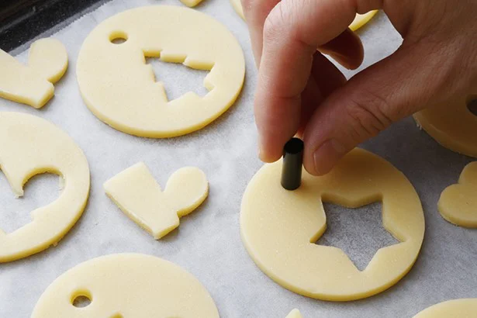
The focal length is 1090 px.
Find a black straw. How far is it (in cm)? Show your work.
Pixel: (292, 164)
Endpoints: (290, 190), (295, 138)
Size in the image = sqrt((295 - 290)**2 + (190 - 138)**2) = 52 px
Actual size ~ 2.1 cm
Depth = focal length * actual size / size in the image = 1090 * 2.1 / 52 = 44.0 cm
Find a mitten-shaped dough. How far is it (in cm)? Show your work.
Pixel: (156, 200)
Endpoints: (109, 196), (206, 196)
Size in the image = 206 - 109 = 97 px
Actual size ~ 4.0 cm
Depth = focal length * actual size / size in the image = 1090 * 4.0 / 97 = 44.9 cm
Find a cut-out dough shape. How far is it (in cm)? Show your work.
Pixel: (305, 223)
Endpoints: (240, 231), (423, 222)
Size in the image = sqrt((423 - 240)**2 + (231 - 222)**2) = 183 px
Actual size ~ 7.5 cm
Depth = focal length * actual size / size in the image = 1090 * 7.5 / 183 = 44.7 cm
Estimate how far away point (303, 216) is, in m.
0.44
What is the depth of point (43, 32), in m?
0.52
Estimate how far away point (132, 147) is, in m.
0.47
